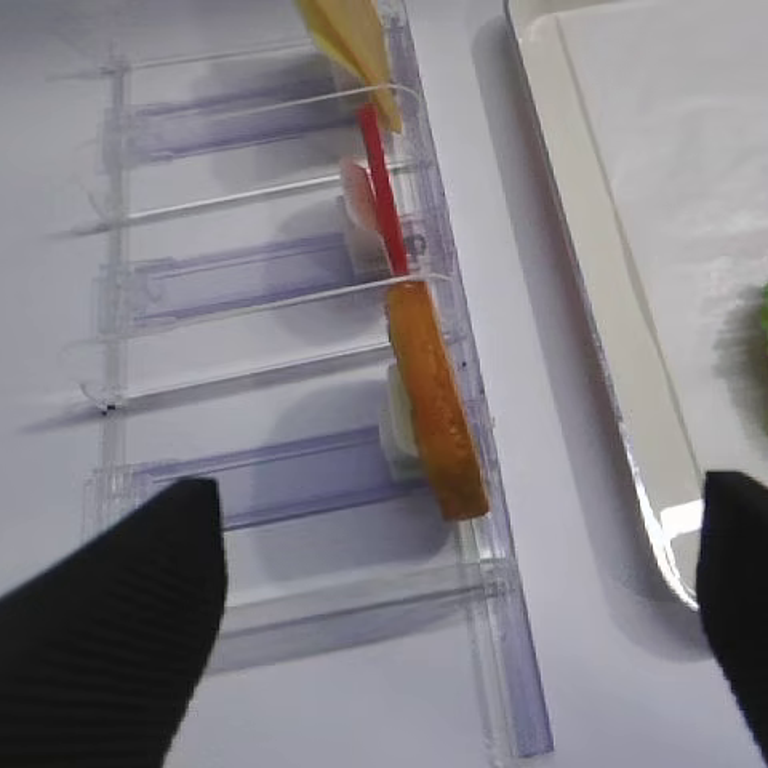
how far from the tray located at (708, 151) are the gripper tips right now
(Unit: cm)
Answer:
35.1 centimetres
